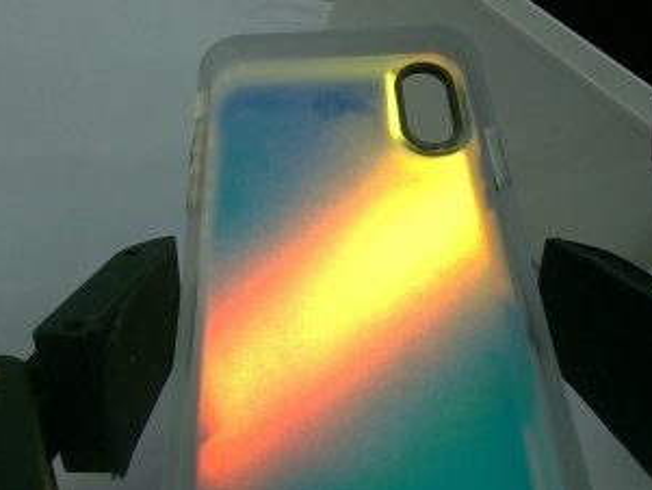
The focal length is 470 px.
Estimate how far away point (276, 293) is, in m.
0.083
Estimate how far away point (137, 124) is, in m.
0.218
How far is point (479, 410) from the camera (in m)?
0.074
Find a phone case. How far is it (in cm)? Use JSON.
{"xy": [371, 406], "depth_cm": 7.4}
